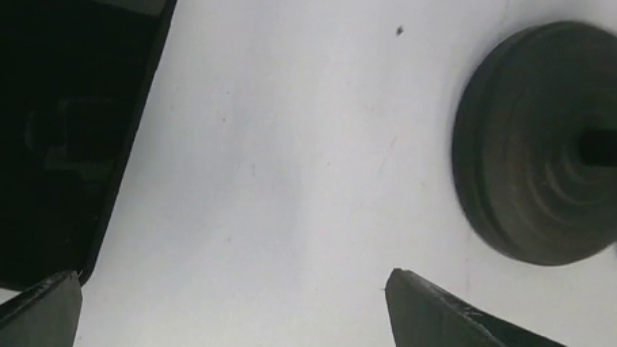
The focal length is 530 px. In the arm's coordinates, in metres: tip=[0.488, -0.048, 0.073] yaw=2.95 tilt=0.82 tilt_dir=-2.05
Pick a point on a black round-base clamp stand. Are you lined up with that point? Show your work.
Black round-base clamp stand: at (560, 141)
Going straight down, the gripper lands at: (189, 242)
Error right in the picture ≈ 0.160 m
Error up in the picture ≈ 0.038 m
Picture right, in the arm's axes = (cos(yaw), sin(yaw)) = (cos(2.95), sin(2.95)) = (-0.982, 0.190)
Picture up, in the arm's axes = (-sin(yaw), cos(yaw)) = (-0.190, -0.982)
Move = error right × picture right + error up × picture up = 0.160 × (-0.982, 0.190) + 0.038 × (-0.190, -0.982) = (-0.164, -0.007) m
New position = tip + move = (0.488, -0.048) + (-0.164, -0.007) = (0.324, -0.055) m
Length of the move = √((-0.164)² + (-0.007)²) = 0.164 m
Lined up (within 0.02 m)? 0.164 ≥ 0.02, so no
